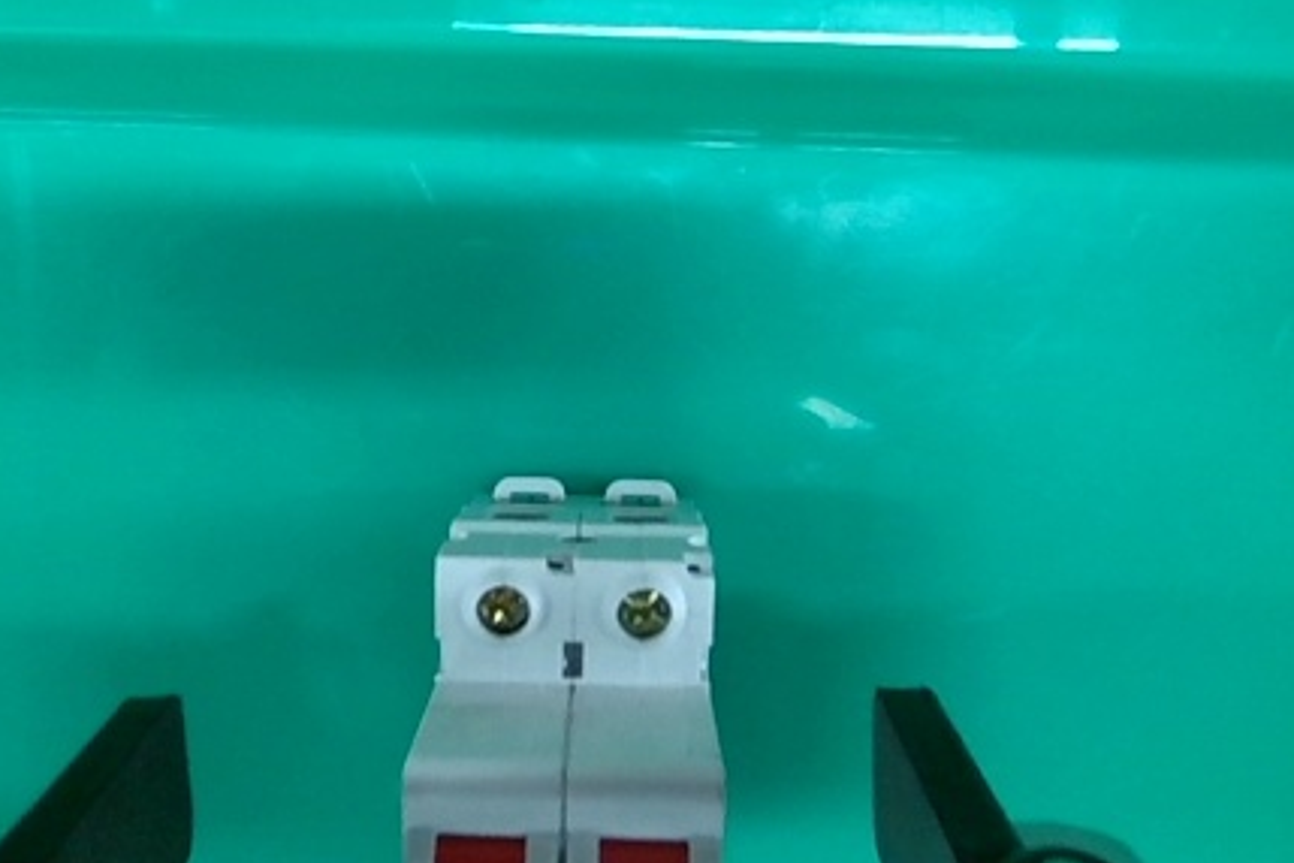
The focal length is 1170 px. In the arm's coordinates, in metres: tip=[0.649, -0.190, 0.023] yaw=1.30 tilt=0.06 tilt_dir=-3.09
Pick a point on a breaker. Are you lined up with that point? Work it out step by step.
Breaker: pixel (571, 737)
Going straight down, the gripper lands at: (530, 713)
Error right in the picture ≈ 0.007 m
Error up in the picture ≈ 0.008 m, ignoring height (the point only appears below the landing spot because of the viewpoint)
Picture right, in the arm's axes = (cos(yaw), sin(yaw)) = (cos(1.30), sin(1.30)) = (0.267, 0.964)
Picture up, in the arm's axes = (-sin(yaw), cos(yaw)) = (-0.964, 0.267)
Move = error right × picture right + error up × picture up = 0.007 × (0.267, 0.964) + 0.008 × (-0.964, 0.267) = (-0.006, 0.009) m
New position = tip + move = (0.649, -0.190) + (-0.006, 0.009) = (0.643, -0.181) m
Length of the move = √((-0.006)² + 0.009²) = 0.011 m
Lined up (within 0.02 m)? 0.011 < 0.02, so yes
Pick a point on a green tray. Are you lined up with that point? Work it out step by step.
Green tray: pixel (1144, 345)
Going straight down, the gripper lands at: (530, 713)
Error right in the picture ≈ 0.098 m
Error up in the picture ≈ 0.048 m
Picture right, in the arm's axes = (cos(yaw), sin(yaw)) = (cos(1.30), sin(1.30)) = (0.267, 0.964)
Picture up, in the arm's axes = (-sin(yaw), cos(yaw)) = (-0.964, 0.267)
Move = error right × picture right + error up × picture up = 0.098 × (0.267, 0.964) + 0.048 × (-0.964, 0.267) = (-0.020, 0.107) m
New position = tip + move = (0.649, -0.190) + (-0.020, 0.107) = (0.629, -0.083) m
Length of the move = √((-0.020)² + 0.107²) = 0.109 m
Lined up (within 0.02 m)? 0.109 ≥ 0.02, so no
